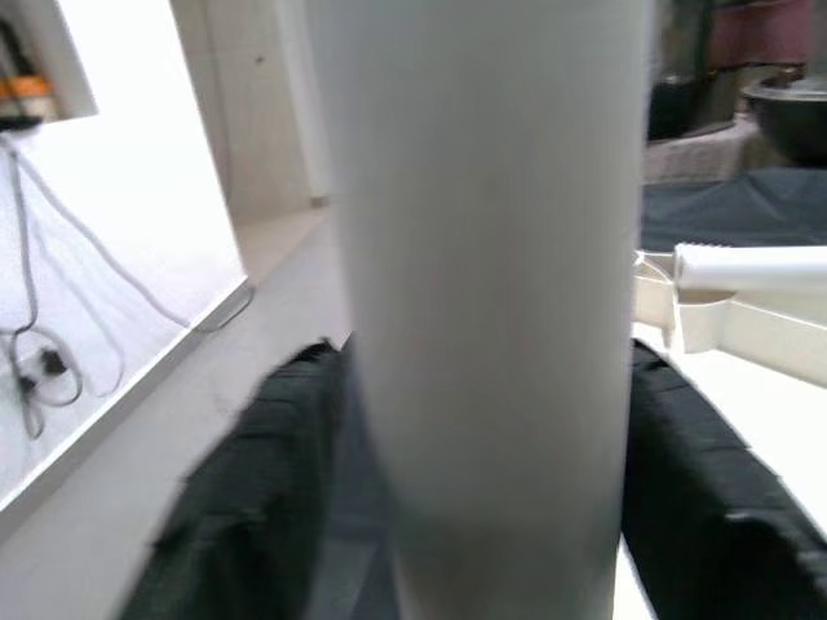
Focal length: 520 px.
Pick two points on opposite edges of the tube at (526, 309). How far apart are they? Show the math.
Real span: about 3.6 cm
Edges: (352, 309), (631, 309)
Span in pixels = 631 - 352 = 279 px
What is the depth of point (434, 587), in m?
0.08
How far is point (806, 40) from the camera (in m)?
0.77
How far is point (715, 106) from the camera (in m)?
0.91
